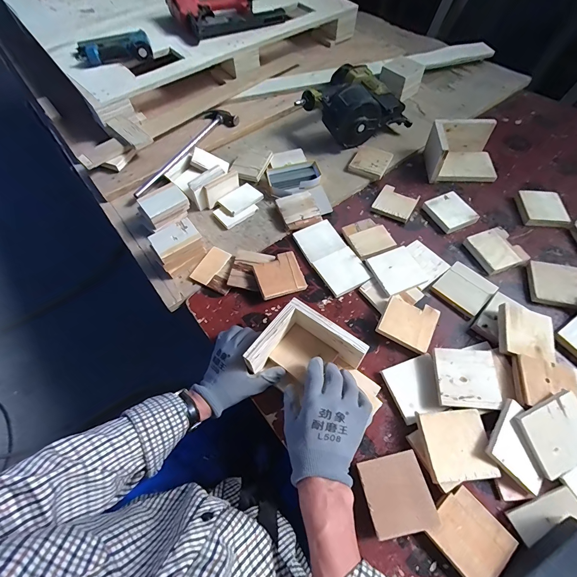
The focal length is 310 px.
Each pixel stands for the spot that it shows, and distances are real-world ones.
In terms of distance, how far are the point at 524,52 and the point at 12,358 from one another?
255.0 cm

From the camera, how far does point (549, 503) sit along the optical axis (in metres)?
0.41

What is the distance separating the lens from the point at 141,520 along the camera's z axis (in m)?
0.34

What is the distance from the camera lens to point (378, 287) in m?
0.60

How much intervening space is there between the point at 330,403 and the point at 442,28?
7.477ft

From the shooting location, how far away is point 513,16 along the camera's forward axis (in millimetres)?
1452

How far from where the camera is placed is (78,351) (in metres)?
1.20

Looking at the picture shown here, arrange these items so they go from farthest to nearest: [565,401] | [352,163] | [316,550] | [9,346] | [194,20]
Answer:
[9,346], [194,20], [352,163], [565,401], [316,550]

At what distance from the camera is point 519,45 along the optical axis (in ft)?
4.80

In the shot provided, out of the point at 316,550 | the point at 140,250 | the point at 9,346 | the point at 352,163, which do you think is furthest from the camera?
the point at 9,346

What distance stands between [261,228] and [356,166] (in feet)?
0.97

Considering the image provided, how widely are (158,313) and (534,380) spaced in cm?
128.8

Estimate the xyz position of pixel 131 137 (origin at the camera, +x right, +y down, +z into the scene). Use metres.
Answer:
(-0.392, -0.377, 0.768)

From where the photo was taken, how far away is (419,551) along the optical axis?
1.349ft

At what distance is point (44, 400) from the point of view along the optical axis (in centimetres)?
112.2

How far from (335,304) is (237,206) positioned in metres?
0.32

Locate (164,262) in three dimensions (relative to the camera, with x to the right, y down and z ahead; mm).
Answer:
(-240, -51, 595)

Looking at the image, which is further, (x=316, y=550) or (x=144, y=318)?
(x=144, y=318)

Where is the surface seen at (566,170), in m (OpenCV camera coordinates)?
(0.680, -0.289, 0.752)

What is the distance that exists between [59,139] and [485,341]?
1114 millimetres

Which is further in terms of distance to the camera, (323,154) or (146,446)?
(323,154)

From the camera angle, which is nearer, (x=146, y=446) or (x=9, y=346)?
(x=146, y=446)

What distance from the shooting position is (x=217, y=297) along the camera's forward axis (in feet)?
2.00
